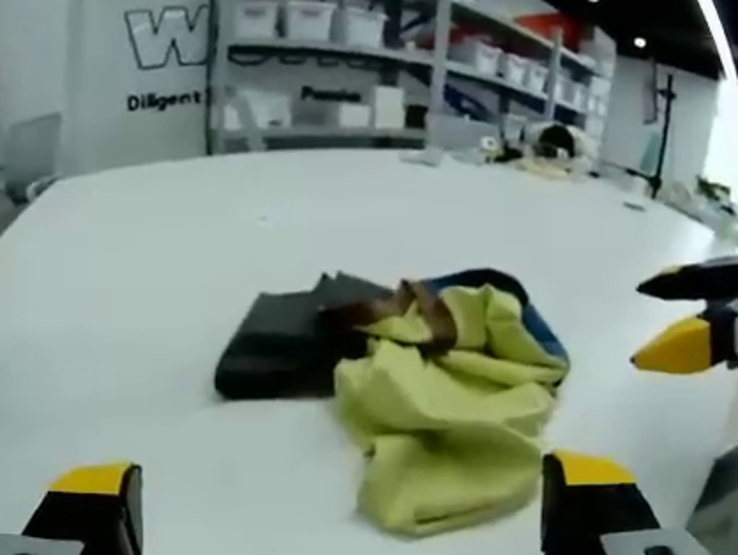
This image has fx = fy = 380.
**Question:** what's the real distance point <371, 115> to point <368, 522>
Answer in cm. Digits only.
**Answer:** 259

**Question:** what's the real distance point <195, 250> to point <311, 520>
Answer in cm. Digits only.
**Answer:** 36

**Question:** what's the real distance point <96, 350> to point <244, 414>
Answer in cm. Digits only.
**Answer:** 15

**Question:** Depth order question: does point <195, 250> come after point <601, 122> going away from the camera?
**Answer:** No

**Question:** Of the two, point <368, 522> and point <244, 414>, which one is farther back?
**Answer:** point <244, 414>

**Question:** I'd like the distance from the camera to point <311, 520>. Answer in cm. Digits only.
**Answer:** 16

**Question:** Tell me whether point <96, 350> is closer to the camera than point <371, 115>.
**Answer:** Yes

